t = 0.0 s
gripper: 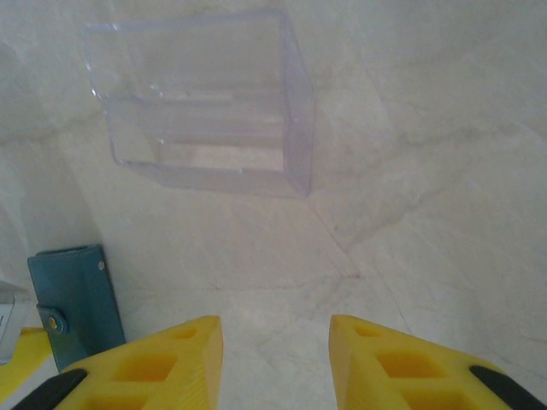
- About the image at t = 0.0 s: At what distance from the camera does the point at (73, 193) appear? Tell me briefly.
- Somewhere near 26.3 centimeters.
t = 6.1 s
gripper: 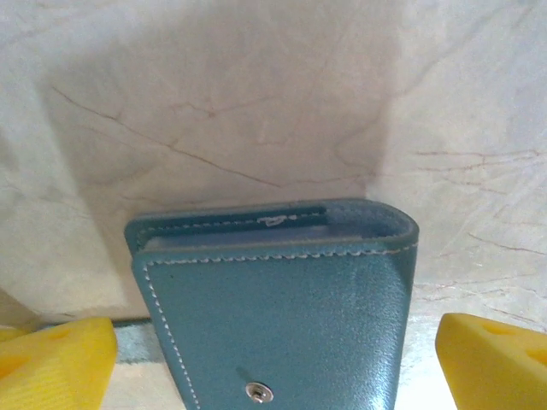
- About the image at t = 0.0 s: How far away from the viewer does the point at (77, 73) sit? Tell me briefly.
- Its depth is about 24.2 centimeters.
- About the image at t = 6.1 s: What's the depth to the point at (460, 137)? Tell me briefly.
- About 8.4 centimeters.
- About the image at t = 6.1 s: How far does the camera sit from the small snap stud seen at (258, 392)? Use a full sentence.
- The small snap stud seen at (258, 392) sits about 10.6 centimeters away.
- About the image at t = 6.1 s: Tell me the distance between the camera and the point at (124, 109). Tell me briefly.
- Roughly 8.3 centimeters.
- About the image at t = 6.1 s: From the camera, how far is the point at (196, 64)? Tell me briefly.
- Close to 7.7 centimeters.
